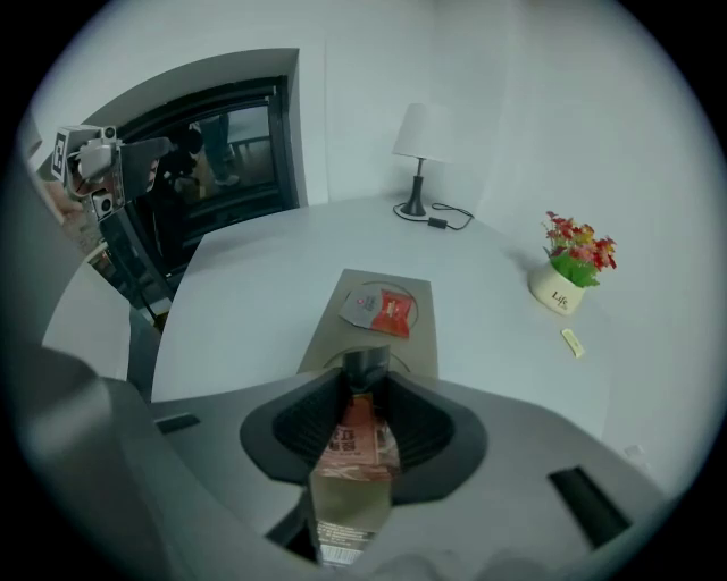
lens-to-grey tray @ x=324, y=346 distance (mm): 146
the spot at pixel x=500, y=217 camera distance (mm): 540
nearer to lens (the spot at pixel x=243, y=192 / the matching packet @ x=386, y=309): matching packet @ x=386, y=309
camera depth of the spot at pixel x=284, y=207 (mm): 856
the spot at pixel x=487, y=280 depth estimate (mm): 326
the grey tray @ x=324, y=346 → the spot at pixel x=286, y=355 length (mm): 97
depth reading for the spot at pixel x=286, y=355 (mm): 206
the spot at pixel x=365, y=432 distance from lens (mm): 94
